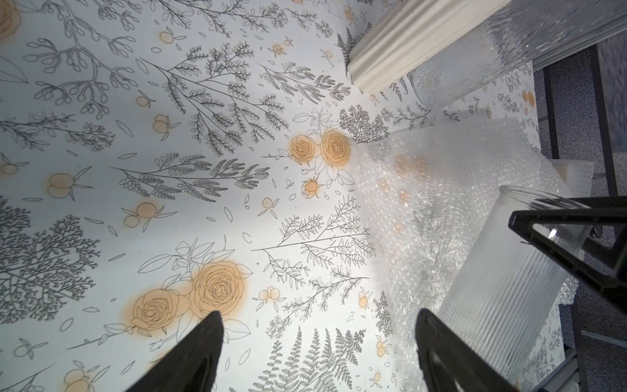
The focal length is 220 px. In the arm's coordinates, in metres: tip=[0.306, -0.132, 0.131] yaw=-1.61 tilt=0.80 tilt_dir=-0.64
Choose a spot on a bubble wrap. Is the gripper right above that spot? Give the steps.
Bubble wrap: at (434, 173)
Where the gripper would land: (251, 277)
Offset right in the image ≈ 0.262 m
Offset up in the image ≈ 0.117 m
Image right, in the arm's axes = (cos(yaw), sin(yaw)) = (cos(-1.61), sin(-1.61)) = (-0.039, -0.999)
Image up, in the arm's axes = (-sin(yaw), cos(yaw)) = (0.999, -0.039)
Move = offset right × image right + offset up × image up = 0.262 × (-0.039, -0.999) + 0.117 × (0.999, -0.039) = (0.107, -0.266) m
Goal = tip + move = (0.306, -0.132) + (0.107, -0.266) = (0.413, -0.398) m
Length of the move = √(0.107² + (-0.266)²) = 0.287 m
Lined up (within 0.02 m)? 0.287 ≥ 0.02, so no
